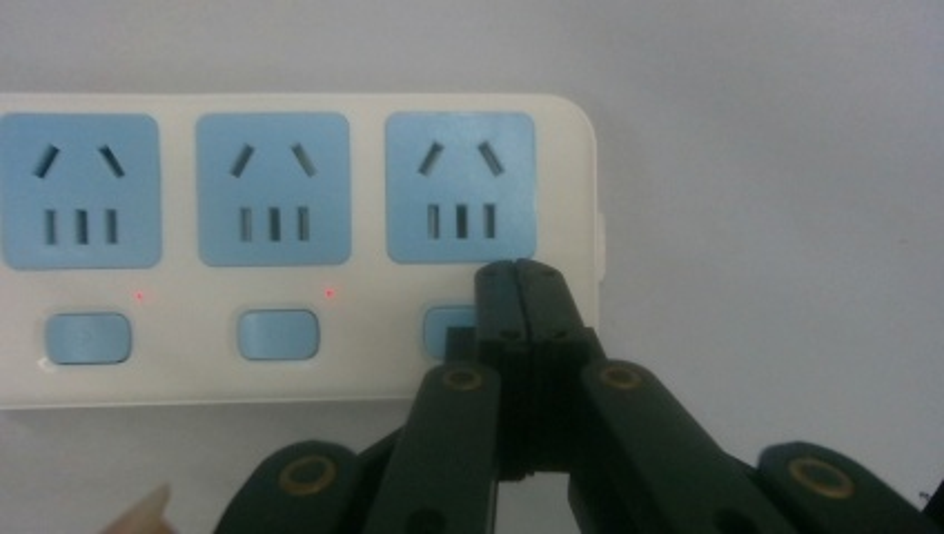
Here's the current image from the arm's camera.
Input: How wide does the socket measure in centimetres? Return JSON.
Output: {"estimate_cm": 3.4}
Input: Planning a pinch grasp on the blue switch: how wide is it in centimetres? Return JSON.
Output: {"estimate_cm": 1.1}
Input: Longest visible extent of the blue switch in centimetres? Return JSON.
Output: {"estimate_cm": 1.8}
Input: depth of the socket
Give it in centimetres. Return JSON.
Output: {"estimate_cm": 11.0}
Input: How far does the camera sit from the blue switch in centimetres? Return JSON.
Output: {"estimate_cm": 10.9}
